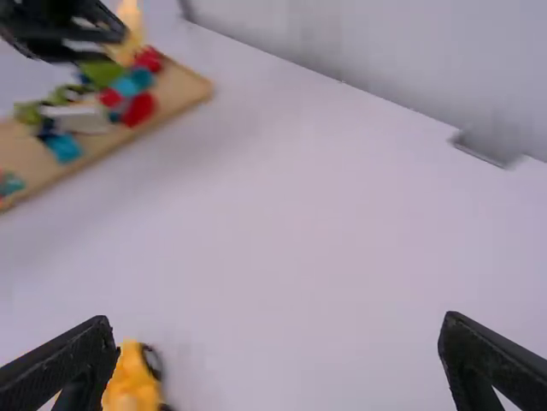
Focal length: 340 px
Find the depth of the surface at (244, 204). (in m)
Answer:
0.362 m
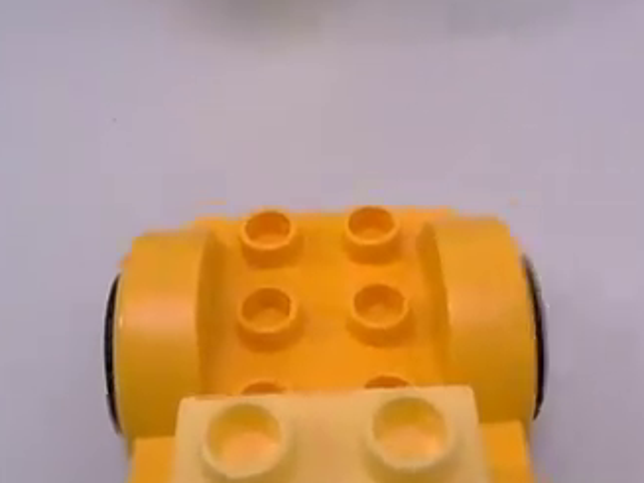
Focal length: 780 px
Find the depth of the surface at (284, 407). (in m)
Answer:
0.081 m
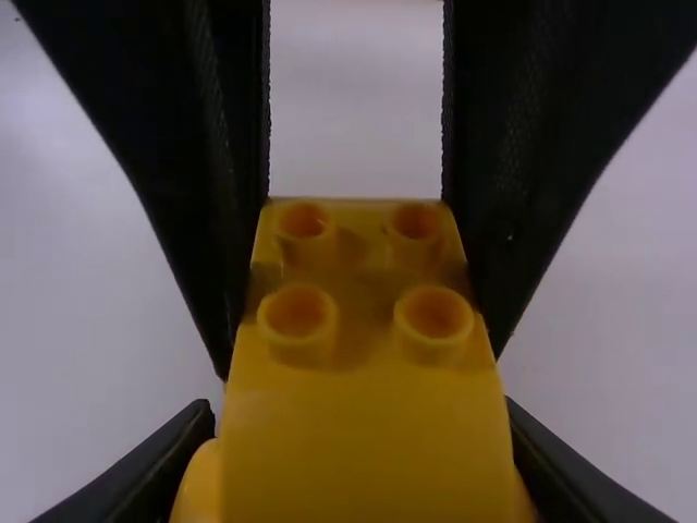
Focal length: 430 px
Find the depth of the surface at (85, 373). (in m)
Answer:
0.111 m
